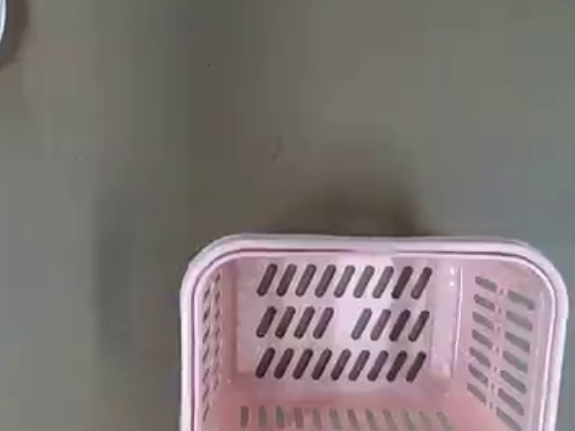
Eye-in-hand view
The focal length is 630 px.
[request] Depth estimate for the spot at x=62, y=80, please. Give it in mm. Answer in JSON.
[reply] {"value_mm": 580}
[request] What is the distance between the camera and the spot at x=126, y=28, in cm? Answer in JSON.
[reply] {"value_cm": 57.8}
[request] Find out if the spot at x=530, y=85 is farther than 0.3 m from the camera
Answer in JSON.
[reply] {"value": true}
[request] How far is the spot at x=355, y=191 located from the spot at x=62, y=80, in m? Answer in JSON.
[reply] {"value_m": 0.290}
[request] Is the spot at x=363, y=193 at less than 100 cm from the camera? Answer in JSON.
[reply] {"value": true}
